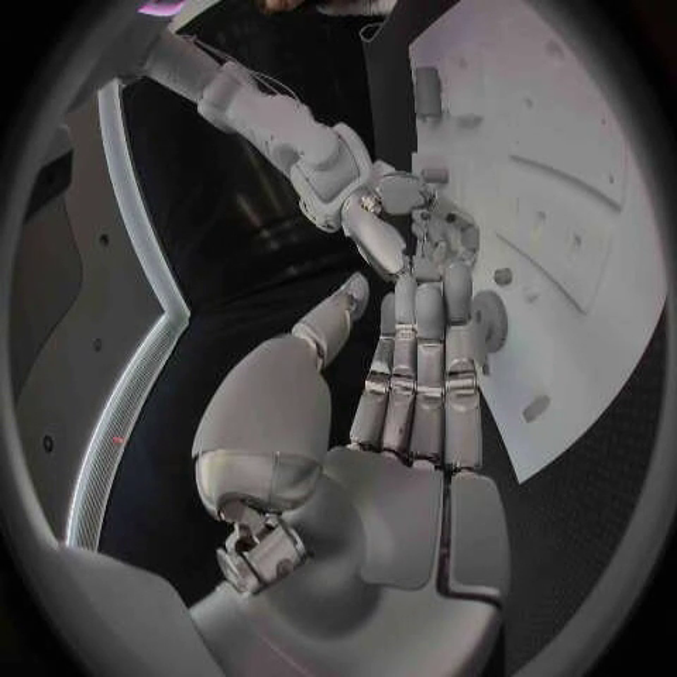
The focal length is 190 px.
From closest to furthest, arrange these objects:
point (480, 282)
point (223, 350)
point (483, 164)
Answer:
point (483, 164)
point (480, 282)
point (223, 350)

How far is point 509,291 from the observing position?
14.9cm

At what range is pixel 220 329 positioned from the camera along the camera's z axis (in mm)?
1208

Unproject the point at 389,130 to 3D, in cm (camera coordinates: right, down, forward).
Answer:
(12.2, -41.9, 36.0)

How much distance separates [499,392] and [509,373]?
1.20 inches

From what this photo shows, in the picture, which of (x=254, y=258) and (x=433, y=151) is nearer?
(x=433, y=151)

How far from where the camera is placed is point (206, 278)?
3.730 feet

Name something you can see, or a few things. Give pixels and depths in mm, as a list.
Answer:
- round grey disc (490, 318): 175 mm

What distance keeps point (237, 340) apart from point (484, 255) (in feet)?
4.095

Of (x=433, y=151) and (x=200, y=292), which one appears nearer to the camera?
(x=433, y=151)

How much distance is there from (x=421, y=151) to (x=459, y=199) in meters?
0.126

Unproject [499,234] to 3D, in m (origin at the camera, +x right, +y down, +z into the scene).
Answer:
(0.164, -0.085, 0.144)

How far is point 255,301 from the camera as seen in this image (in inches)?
50.88

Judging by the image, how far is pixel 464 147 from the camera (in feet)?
0.503

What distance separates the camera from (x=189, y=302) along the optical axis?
3.998 feet

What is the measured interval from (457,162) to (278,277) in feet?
4.060

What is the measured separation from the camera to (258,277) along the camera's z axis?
1.229 meters

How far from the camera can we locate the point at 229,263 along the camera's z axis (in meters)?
1.107
